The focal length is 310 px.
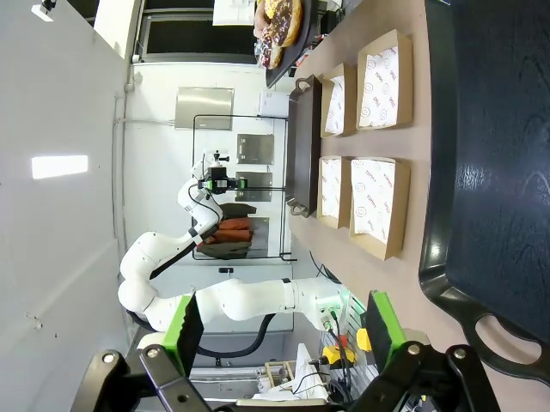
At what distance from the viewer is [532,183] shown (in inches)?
8.04

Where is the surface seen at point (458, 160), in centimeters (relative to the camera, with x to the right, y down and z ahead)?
(20.3, -5.9, 30.3)

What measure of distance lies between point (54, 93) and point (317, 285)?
2674 millimetres

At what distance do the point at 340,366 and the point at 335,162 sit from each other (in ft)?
2.10

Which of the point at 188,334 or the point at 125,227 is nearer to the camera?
the point at 188,334

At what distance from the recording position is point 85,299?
2.86 meters

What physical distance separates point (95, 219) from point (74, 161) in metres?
0.84

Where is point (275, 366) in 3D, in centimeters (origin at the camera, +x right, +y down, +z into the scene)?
(-0.9, 177.3, 330.1)

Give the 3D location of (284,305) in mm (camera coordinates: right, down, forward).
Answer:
(28, 297, 961)

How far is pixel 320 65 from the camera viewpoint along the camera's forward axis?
0.77 meters

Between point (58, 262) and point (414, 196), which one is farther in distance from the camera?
point (58, 262)

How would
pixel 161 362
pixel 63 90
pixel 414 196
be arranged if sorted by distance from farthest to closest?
pixel 63 90, pixel 414 196, pixel 161 362

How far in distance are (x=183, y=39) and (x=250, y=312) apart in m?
4.37

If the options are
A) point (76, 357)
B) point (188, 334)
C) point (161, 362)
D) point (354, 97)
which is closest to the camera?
point (161, 362)

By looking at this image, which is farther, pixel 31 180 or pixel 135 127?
pixel 135 127

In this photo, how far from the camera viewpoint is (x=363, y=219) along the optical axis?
0.53 metres

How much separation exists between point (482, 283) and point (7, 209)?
8.147 feet

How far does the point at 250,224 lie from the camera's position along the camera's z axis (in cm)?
440.1

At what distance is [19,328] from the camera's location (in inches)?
63.57

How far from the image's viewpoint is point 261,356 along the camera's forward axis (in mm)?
4689

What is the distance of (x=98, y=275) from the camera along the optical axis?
3248 millimetres

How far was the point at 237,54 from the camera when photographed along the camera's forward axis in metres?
4.04

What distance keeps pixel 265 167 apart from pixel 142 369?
4.28m
